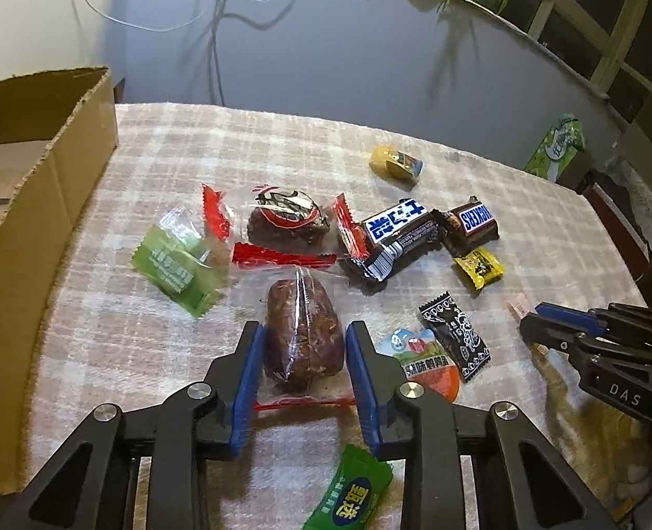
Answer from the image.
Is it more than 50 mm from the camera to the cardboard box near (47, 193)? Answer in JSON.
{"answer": true}
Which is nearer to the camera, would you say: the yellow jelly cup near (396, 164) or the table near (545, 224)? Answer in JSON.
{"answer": "yellow jelly cup"}
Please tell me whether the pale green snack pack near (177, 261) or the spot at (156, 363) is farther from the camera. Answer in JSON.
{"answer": "pale green snack pack near (177, 261)"}
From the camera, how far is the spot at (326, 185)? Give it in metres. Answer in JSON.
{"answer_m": 0.223}
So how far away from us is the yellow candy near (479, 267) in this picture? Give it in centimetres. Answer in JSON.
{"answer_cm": 20.5}
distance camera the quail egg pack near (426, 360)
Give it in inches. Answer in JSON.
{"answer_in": 5.6}
